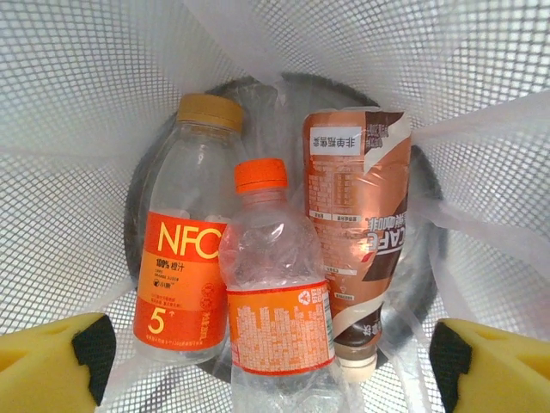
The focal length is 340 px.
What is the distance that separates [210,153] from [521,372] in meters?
0.167

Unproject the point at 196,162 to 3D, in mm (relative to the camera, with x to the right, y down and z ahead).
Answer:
(-42, -27, 193)

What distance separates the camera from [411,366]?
22.4 cm

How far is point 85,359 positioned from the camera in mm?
81

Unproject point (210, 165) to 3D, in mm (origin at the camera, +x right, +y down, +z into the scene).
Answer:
(-34, -25, 194)

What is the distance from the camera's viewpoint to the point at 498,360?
2.67 inches

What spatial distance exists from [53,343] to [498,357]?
93mm

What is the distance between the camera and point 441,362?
0.292 feet

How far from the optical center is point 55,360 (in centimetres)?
7.0

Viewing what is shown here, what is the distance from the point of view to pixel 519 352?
2.78 inches

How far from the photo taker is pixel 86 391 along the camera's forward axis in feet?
0.269

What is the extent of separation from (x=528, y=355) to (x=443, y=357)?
22 millimetres

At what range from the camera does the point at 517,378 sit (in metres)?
0.062
